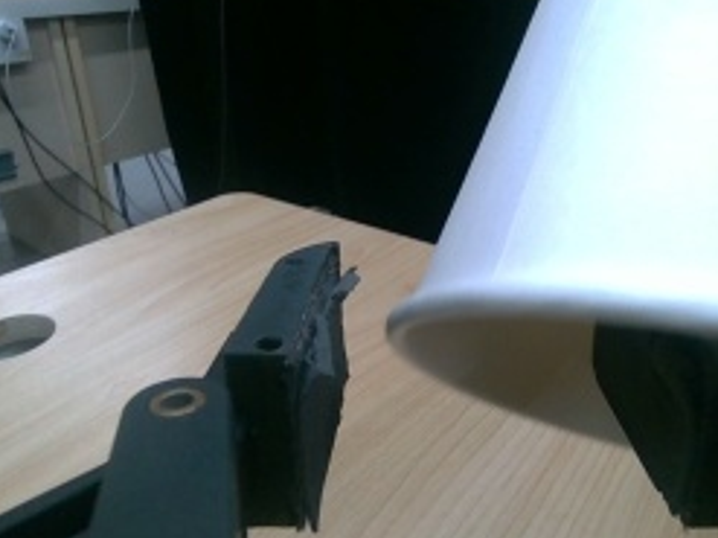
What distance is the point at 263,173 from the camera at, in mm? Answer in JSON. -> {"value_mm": 1463}
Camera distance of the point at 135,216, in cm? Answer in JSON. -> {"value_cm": 183}
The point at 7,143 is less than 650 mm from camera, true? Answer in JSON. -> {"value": false}
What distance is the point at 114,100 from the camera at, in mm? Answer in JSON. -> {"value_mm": 1584}
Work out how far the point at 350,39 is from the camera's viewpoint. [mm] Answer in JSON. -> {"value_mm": 1262}
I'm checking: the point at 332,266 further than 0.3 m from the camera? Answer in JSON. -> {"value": false}
